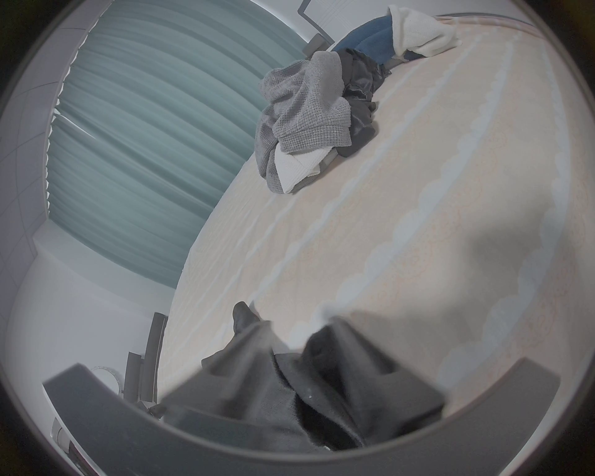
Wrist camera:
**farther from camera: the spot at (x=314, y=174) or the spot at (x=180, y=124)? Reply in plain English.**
Of the two, the spot at (x=314, y=174) and the spot at (x=180, y=124), the farther is the spot at (x=180, y=124).

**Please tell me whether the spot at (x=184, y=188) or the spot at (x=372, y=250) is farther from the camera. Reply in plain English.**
Measured from the camera, the farther of the spot at (x=184, y=188) and the spot at (x=372, y=250) is the spot at (x=184, y=188).

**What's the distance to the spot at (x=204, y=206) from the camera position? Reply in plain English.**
Measured from the camera, the spot at (x=204, y=206) is 144.0 cm away.

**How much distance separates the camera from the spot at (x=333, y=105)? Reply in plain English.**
From the lens, the spot at (x=333, y=105) is about 14.3 cm away.

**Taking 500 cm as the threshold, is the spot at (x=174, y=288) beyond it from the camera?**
no

